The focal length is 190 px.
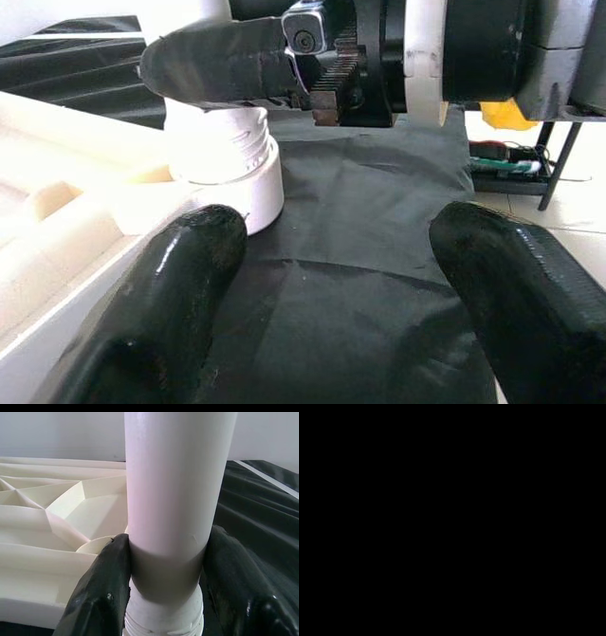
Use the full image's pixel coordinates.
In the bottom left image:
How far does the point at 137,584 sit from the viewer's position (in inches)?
3.38

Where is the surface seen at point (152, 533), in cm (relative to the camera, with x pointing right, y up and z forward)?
(0.1, -0.4, 7.1)

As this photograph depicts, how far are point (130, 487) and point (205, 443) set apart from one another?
0.030 m

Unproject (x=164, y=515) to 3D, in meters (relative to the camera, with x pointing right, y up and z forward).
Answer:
(0.005, 0.002, 0.066)

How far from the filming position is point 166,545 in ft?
0.233

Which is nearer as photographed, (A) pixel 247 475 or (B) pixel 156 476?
(B) pixel 156 476

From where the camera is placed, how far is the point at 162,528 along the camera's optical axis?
69 mm

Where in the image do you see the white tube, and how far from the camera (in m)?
(175, 496), 0.063 m

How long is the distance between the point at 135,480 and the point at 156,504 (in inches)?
0.46

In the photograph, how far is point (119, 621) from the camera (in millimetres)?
66

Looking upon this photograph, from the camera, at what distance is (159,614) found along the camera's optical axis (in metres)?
0.088

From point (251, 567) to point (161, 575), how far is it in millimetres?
34

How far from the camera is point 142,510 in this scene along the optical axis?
6.9 centimetres

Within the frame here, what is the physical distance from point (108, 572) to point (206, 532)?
39 millimetres

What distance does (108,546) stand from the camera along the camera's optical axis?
7.7 centimetres

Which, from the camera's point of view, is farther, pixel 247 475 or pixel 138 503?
pixel 247 475

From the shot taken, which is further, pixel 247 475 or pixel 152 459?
pixel 247 475

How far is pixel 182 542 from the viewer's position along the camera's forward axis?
0.231 ft
